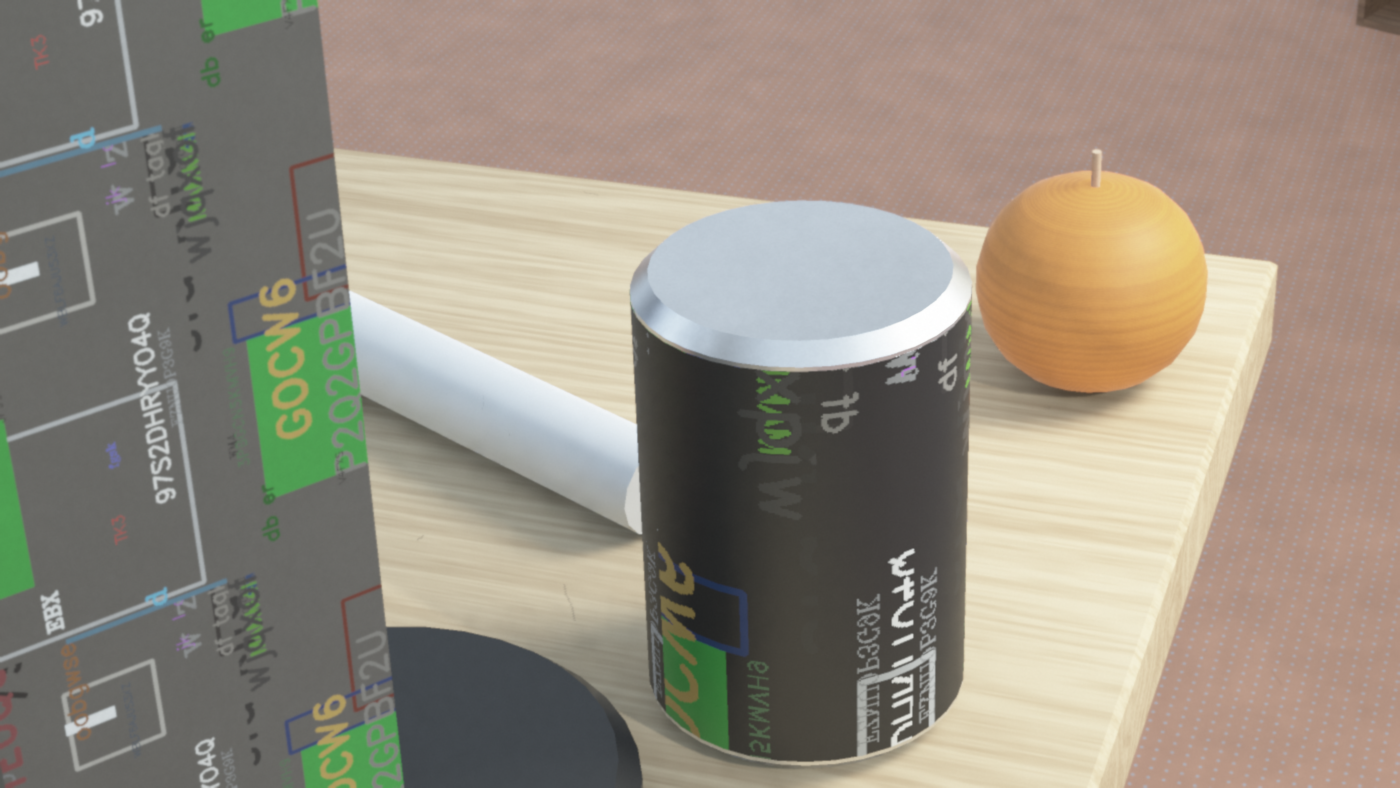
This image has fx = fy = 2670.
1. The spot at (322, 102) is how far from the can seen at (803, 479), in centimetres?
25.7 centimetres
2. Which is the more distant of the spot at (497, 640) and the spot at (1048, 334)?
the spot at (1048, 334)
3. Please give distance of the spot at (852, 2) from the spot at (1048, 334). Measure in centimetres.
195.3 centimetres
